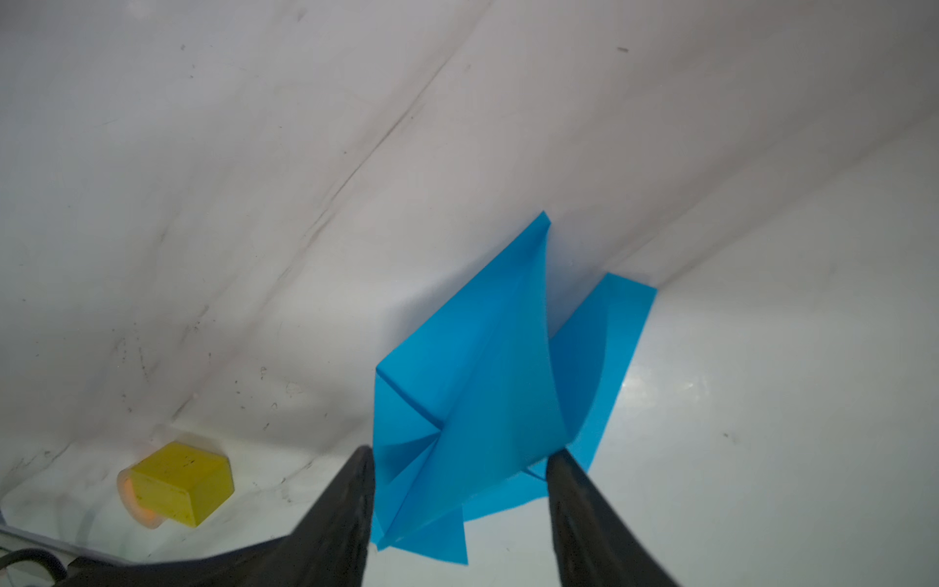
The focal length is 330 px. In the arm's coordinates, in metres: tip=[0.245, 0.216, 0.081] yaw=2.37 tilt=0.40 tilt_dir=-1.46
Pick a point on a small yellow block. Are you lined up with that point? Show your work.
Small yellow block: pixel (181, 480)
Spot straight below the gripper: (500, 357)
Gap right in the image ~ -0.212 m
Gap up in the image ~ -0.103 m
Image right, in the arm's axes = (cos(yaw), sin(yaw)) = (cos(2.37), sin(2.37)) = (-0.717, 0.697)
Image up, in the arm's axes = (-sin(yaw), cos(yaw)) = (-0.697, -0.717)
Move = gap right * image right + gap up * image up = -0.212 * (-0.717, 0.697) + (-0.103) * (-0.697, -0.717) = (0.224, -0.074) m
Goal = tip + move = (0.245, 0.216) + (0.224, -0.074) = (0.469, 0.142) m
Distance to move = sqrt(0.224**2 + (-0.074)**2) = 0.236 m
Lined up (within 0.02 m)? 0.236 >= 0.02, so no
